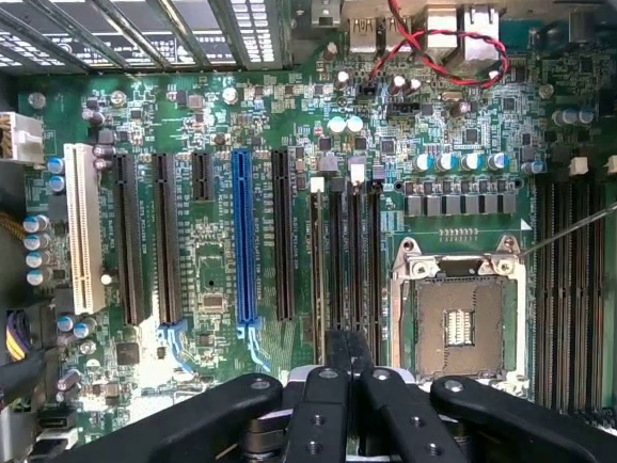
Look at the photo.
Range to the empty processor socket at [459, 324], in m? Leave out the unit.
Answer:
0.234
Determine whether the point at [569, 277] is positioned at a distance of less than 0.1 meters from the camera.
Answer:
no
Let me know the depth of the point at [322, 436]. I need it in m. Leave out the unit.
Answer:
0.080
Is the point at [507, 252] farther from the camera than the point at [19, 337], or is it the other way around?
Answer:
point at [507, 252]
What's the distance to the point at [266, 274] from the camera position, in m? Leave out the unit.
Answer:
0.230
